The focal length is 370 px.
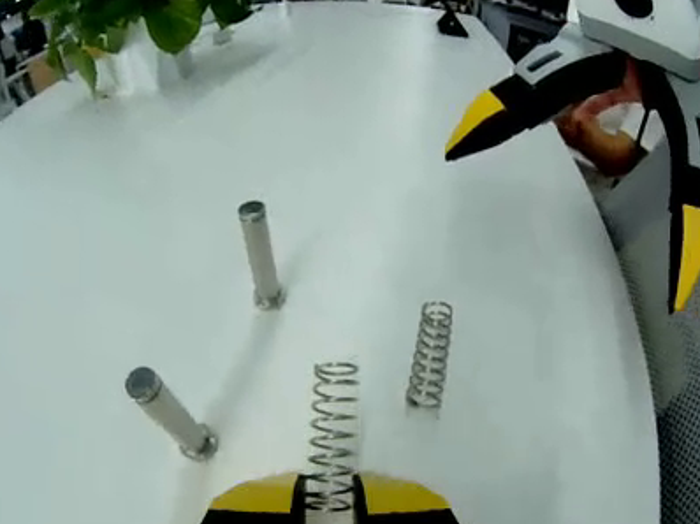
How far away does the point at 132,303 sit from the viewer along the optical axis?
7.56 inches

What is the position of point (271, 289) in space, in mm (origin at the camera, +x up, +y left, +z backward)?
(-13, 40, -187)

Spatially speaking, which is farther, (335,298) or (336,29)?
(336,29)

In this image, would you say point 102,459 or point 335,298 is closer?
point 102,459

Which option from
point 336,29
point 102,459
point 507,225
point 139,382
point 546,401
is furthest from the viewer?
point 336,29

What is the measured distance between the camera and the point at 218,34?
68.6 cm

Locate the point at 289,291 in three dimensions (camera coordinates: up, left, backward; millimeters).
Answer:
(-16, 33, -201)

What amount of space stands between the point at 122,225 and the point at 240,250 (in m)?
0.107

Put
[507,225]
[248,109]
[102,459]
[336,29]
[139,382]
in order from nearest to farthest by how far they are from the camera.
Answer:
1. [139,382]
2. [102,459]
3. [507,225]
4. [248,109]
5. [336,29]

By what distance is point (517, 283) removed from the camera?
21.1 cm

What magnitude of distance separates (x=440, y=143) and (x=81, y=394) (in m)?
0.341

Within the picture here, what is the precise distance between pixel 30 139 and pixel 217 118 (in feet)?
1.273

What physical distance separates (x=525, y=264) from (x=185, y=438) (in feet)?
0.704

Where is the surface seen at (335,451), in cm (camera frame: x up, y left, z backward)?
(-7.8, 0.5, -14.0)

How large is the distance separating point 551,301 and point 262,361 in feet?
0.556

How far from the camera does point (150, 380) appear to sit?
97 mm

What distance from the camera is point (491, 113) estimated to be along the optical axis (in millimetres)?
195

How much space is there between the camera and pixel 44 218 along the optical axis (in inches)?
10.16

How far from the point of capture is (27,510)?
3.82 inches

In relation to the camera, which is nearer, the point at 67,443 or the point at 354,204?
the point at 67,443

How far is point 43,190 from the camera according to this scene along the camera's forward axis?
297 millimetres

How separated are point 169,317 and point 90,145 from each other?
0.334m

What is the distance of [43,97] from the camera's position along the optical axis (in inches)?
25.97
